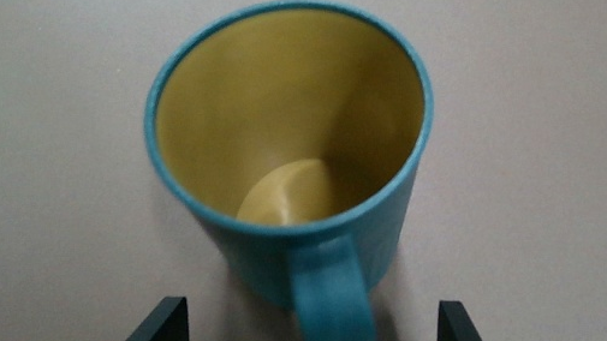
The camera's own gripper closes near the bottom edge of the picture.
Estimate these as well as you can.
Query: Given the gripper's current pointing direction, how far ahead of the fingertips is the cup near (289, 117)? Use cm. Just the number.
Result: 4.1
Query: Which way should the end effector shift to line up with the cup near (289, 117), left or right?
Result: left
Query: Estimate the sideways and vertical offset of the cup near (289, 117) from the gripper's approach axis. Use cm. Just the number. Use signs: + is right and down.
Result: -1.3, -7.4
